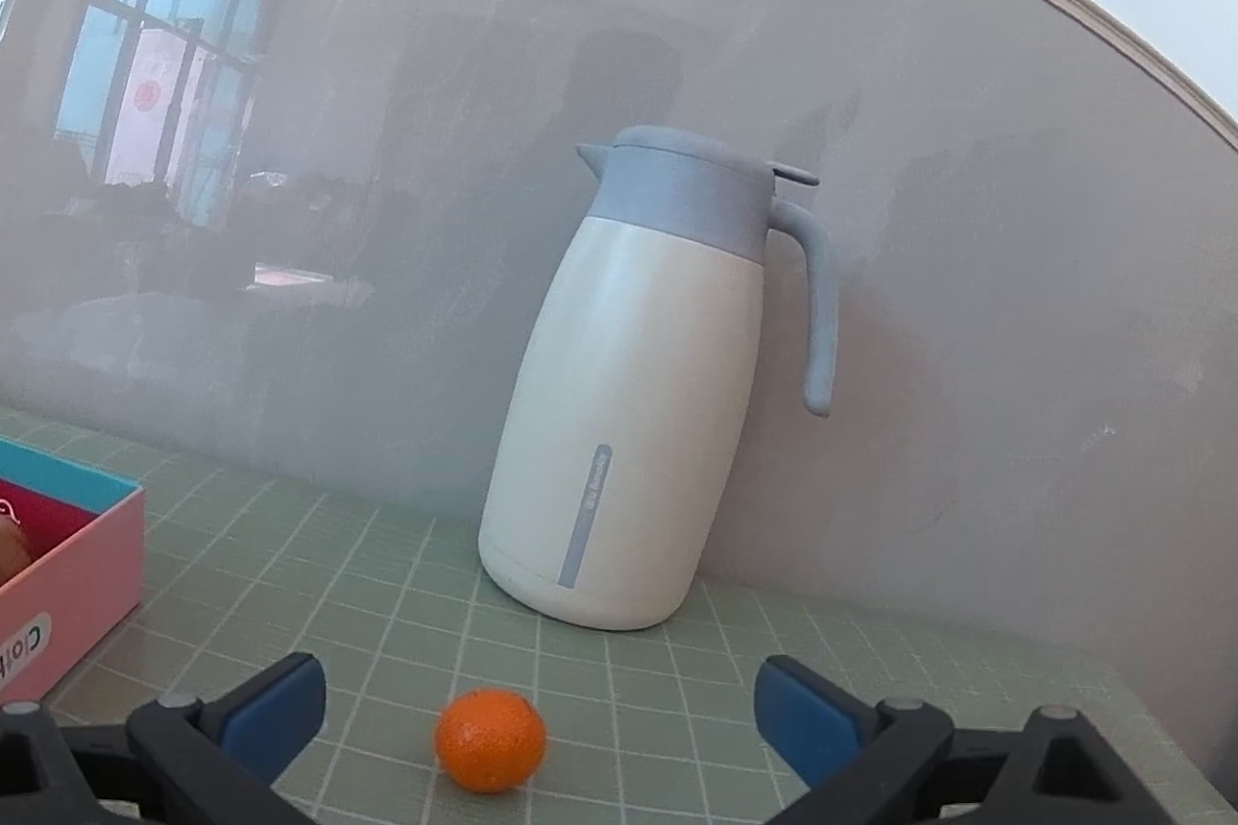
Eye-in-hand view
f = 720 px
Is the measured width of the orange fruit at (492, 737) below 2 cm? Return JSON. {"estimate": false}
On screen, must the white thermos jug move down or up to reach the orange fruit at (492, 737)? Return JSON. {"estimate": "down"}
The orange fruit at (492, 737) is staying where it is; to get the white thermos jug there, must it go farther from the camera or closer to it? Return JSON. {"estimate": "closer"}
